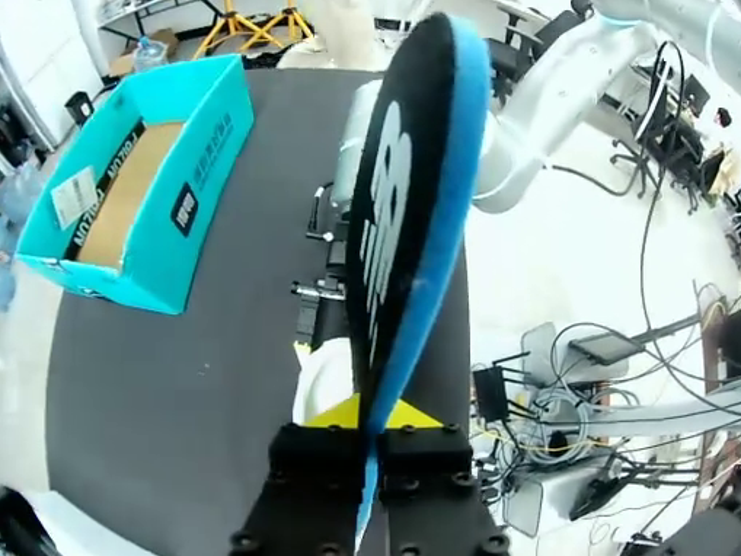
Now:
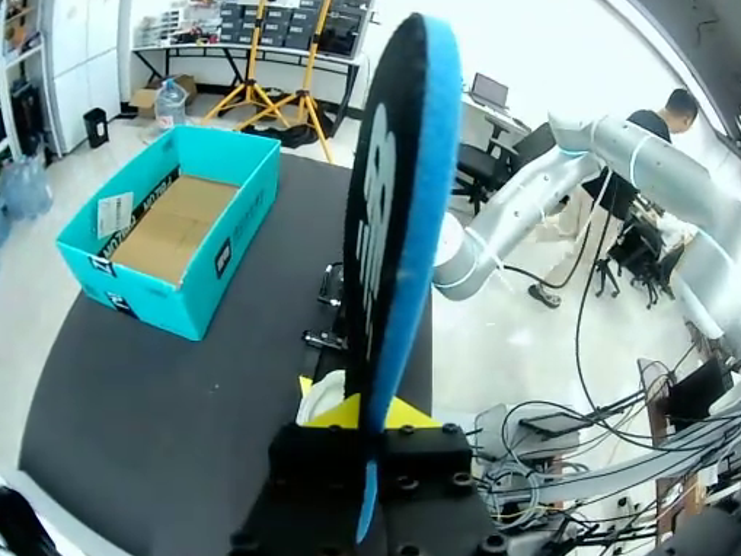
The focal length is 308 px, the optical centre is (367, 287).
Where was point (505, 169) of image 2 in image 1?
[528, 61]
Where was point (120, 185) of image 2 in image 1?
[73, 164]
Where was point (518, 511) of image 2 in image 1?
[566, 445]
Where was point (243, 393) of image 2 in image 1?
[235, 369]
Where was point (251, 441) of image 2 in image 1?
[250, 426]
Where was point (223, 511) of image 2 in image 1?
[233, 506]
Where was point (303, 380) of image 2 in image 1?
[299, 348]
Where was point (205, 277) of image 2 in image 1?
[164, 241]
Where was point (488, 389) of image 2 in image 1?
[533, 300]
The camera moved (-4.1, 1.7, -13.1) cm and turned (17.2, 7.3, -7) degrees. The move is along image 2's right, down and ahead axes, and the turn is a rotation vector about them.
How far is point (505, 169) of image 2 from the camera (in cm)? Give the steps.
In image 1: (528, 61)
Lens distortion: too large to triangulate
Estimated depth ≈ 210.1 cm
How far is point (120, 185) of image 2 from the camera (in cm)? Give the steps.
In image 1: (73, 164)
Lens distortion: too large to triangulate
Estimated depth ≈ 42.9 cm
